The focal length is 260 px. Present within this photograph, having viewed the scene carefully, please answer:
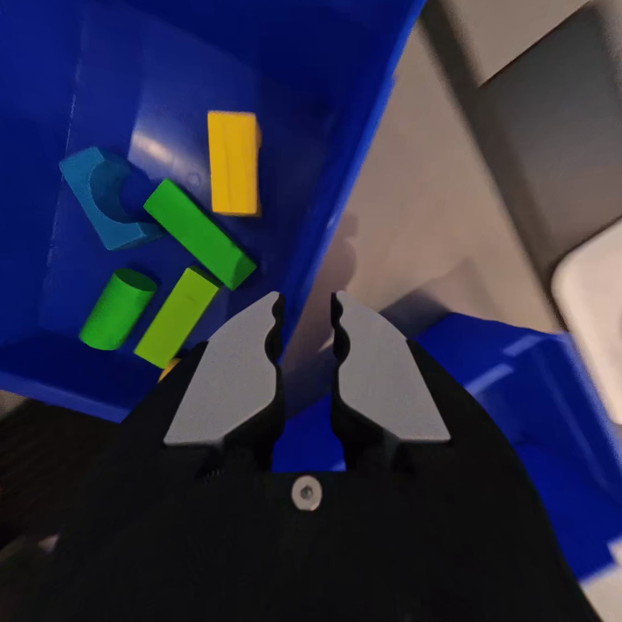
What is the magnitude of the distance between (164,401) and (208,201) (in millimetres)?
182

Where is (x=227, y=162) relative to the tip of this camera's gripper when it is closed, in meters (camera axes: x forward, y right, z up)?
(0.030, -0.054, 0.093)

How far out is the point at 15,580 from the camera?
0.938ft

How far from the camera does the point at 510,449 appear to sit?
61 mm

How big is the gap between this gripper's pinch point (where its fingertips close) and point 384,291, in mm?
116

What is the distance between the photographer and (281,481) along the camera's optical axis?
0.052 m

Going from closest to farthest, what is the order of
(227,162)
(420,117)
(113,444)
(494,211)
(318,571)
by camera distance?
1. (318,571)
2. (113,444)
3. (227,162)
4. (420,117)
5. (494,211)

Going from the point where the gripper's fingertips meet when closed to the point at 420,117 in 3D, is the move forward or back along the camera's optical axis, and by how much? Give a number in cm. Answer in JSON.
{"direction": "forward", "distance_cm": 5.6}

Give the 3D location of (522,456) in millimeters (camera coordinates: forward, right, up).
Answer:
(283, 230, -158)

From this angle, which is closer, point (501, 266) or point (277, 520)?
point (277, 520)

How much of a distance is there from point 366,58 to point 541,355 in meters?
0.208

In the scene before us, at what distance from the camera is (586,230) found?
23.2cm

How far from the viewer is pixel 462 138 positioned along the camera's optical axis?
207 millimetres

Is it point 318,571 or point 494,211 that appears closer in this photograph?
point 318,571

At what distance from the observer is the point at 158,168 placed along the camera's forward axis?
201 mm

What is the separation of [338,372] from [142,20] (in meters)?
0.267

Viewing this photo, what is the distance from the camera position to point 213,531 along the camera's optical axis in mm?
45

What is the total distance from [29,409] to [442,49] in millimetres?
444

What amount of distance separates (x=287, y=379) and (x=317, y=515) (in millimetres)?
212

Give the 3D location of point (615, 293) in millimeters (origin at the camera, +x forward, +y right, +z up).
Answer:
(246, 287, 17)

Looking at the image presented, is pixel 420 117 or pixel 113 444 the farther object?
pixel 420 117

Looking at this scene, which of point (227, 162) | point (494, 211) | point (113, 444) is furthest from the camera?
point (494, 211)

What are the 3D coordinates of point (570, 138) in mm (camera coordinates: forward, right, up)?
(211, 209, 139)

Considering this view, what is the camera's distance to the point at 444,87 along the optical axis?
19.6cm

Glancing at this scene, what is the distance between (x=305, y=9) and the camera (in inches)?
5.11

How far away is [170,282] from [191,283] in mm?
29

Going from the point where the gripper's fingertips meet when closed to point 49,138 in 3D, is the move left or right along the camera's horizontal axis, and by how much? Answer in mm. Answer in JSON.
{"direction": "left", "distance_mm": 182}
